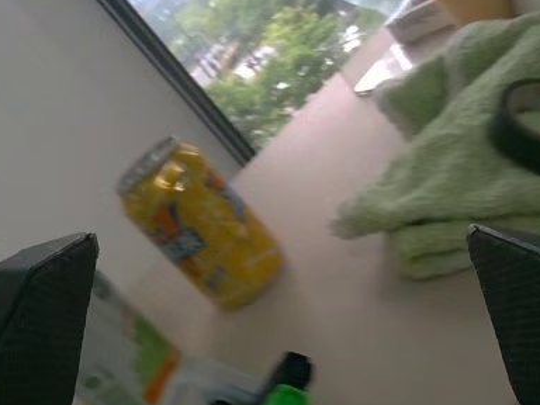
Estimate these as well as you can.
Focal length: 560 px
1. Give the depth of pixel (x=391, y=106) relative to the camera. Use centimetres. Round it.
It's 37 centimetres away.
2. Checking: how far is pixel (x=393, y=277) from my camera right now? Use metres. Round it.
0.27 metres from the camera.
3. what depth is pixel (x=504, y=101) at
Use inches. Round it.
The camera is 10 inches from pixel (x=504, y=101).
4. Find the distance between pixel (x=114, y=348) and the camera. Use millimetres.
Looks like 289 millimetres.
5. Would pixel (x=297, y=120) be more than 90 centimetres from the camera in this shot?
no
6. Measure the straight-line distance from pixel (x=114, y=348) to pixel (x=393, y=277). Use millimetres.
My estimate is 147 millimetres.
